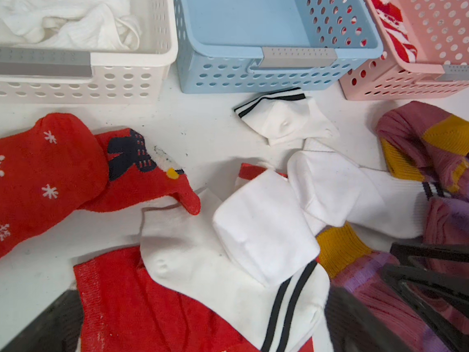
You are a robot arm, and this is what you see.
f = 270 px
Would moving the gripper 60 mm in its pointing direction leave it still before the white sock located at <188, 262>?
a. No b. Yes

b

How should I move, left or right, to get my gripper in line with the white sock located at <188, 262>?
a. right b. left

b

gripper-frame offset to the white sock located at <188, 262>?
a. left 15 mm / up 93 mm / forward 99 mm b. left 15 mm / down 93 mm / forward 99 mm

b

